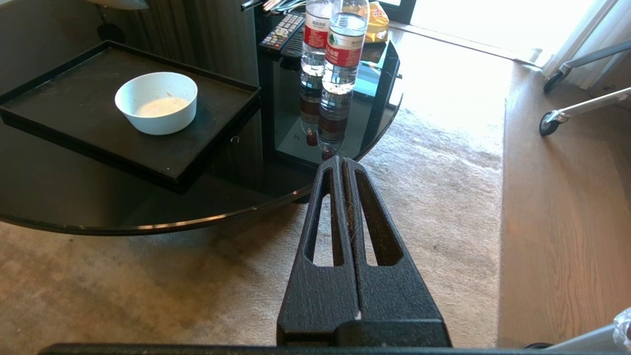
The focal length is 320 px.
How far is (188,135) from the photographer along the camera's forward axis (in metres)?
0.498

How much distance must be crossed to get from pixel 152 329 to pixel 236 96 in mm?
556

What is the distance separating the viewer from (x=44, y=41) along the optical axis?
646mm

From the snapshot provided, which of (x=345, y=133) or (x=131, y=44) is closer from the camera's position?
(x=345, y=133)

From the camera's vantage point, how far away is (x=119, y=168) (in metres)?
0.444

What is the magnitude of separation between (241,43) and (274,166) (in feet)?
1.267

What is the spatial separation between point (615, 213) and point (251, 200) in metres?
1.280

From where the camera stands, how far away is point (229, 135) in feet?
1.669

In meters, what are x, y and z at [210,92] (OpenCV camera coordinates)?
(-0.190, -0.156, 0.572)

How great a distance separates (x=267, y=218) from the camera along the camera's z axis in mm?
926

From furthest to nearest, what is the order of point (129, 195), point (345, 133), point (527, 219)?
point (527, 219)
point (345, 133)
point (129, 195)

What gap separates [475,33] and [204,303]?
191.5 cm

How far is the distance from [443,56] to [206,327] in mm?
1634

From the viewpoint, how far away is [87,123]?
0.498 meters

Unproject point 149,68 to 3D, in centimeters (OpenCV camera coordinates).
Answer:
(-31.9, -21.2, 60.7)

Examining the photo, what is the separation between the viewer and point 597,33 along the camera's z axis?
56.20 inches

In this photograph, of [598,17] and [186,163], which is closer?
[186,163]

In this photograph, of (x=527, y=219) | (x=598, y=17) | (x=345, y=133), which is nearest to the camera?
(x=345, y=133)

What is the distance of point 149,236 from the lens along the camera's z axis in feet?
2.816

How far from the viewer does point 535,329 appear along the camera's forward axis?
0.787m

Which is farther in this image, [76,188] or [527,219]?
[527,219]

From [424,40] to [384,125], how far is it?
4.779 feet

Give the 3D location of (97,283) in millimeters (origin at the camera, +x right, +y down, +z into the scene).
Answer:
(-530, 255, 768)
